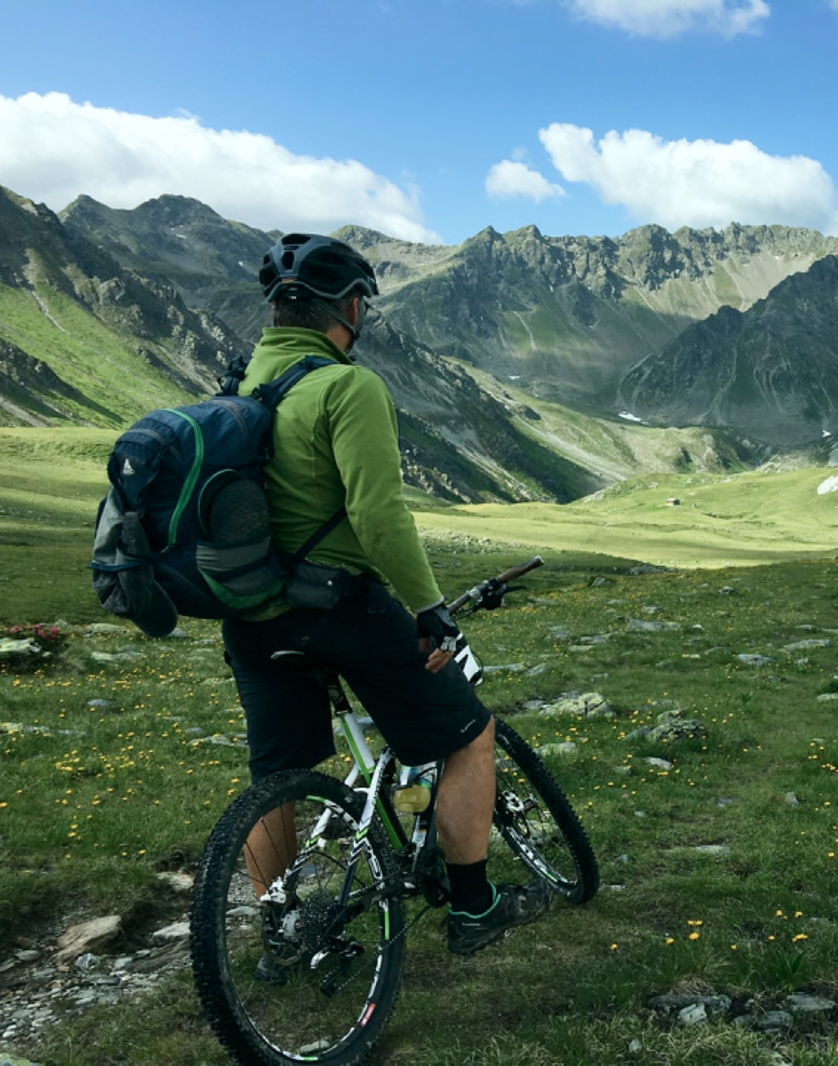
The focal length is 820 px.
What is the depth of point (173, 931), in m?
7.301
